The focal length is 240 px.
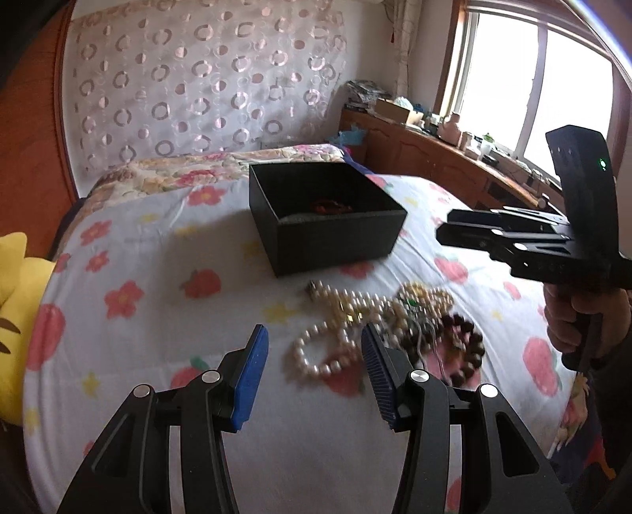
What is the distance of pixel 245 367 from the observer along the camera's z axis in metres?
0.08

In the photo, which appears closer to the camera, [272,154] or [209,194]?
[209,194]

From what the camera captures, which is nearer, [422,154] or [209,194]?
[209,194]

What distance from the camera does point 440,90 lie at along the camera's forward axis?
1.37 m

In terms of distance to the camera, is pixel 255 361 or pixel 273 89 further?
pixel 273 89

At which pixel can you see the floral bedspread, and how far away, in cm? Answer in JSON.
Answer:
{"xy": [157, 245], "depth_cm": 21.7}

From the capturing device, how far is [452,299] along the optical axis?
0.705 ft

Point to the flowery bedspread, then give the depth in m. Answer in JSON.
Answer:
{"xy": [157, 277], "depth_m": 0.188}

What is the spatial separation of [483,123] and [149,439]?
7.076 ft

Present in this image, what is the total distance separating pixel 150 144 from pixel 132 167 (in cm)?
81.5

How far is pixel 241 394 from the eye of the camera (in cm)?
7.1

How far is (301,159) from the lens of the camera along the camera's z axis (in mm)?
1186

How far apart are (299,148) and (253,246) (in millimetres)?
1267

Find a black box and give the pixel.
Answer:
(324, 216)

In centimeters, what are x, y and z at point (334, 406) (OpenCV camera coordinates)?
(1.2, 8.6, 13.5)

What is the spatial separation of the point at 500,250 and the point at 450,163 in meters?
1.43

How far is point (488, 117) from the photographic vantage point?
1.21 m

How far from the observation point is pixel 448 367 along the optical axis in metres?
0.16

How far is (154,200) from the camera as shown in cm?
28.1

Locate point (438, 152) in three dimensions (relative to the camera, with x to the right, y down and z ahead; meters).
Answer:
(0.770, -0.729, 1.258)
